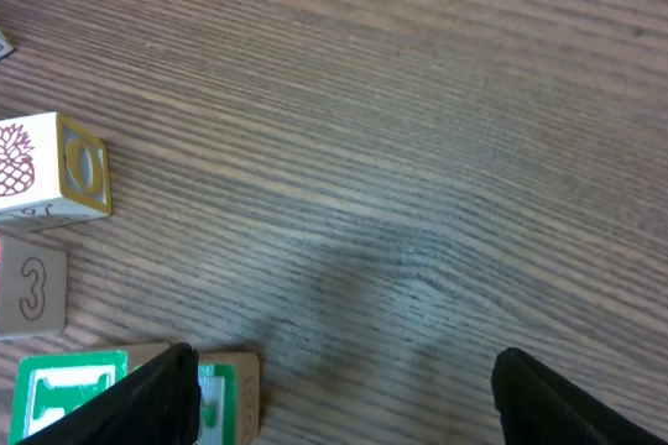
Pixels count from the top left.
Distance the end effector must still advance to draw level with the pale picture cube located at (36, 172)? 4.6 cm from the fingertips.
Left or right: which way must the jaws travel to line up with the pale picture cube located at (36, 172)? The pale picture cube located at (36, 172)? left.
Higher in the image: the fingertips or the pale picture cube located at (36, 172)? In the image, the pale picture cube located at (36, 172) appears higher than the fingertips.
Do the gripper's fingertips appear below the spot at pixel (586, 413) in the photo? No.
